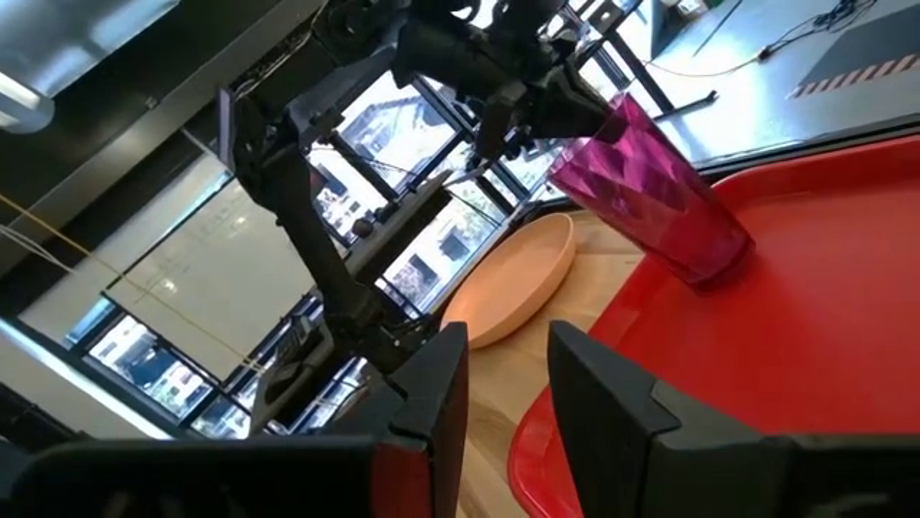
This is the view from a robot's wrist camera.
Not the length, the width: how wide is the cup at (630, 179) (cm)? Probably around 7.0 centimeters.
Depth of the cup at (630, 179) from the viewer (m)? I'd say 0.336 meters.
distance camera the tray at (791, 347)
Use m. The tray at (791, 347) sits about 0.293 meters away.
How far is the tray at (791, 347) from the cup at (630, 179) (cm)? I get 15.0 centimeters.
